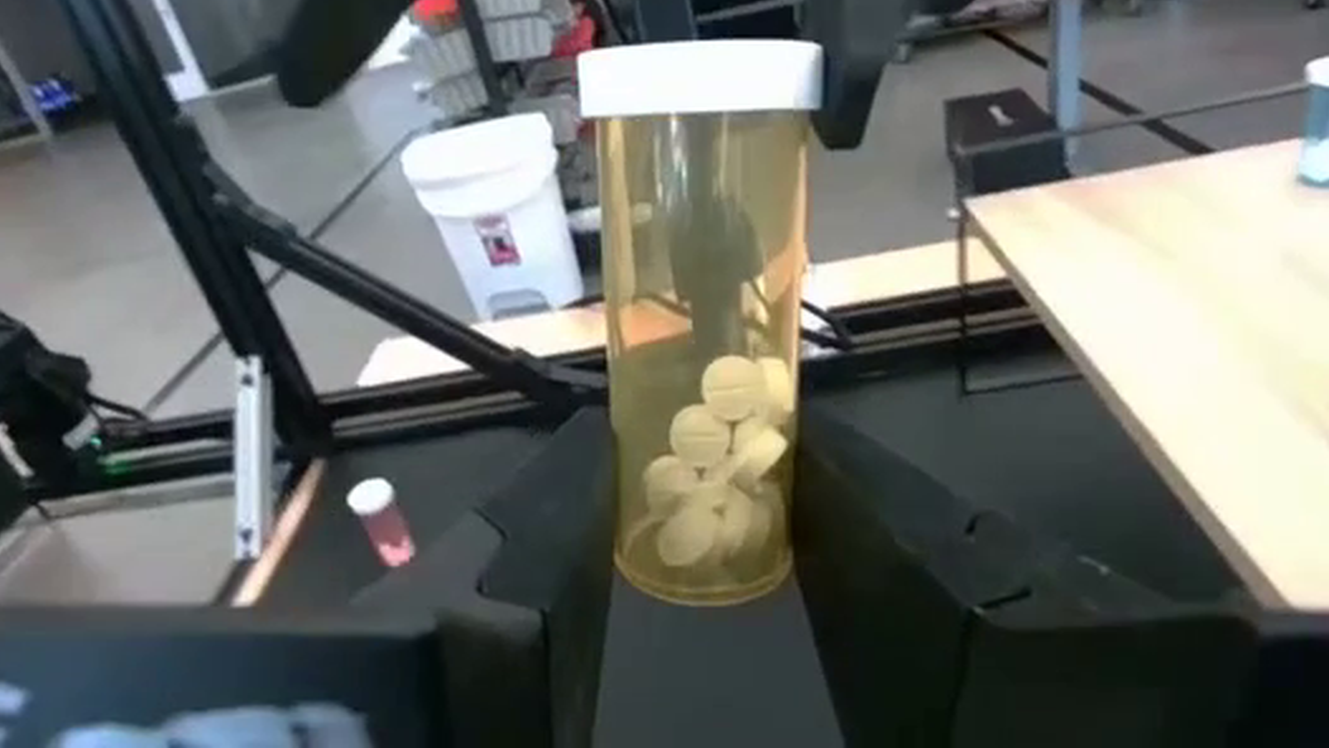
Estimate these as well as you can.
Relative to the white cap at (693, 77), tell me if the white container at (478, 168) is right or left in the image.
left
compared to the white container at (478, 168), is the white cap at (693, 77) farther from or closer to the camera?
closer
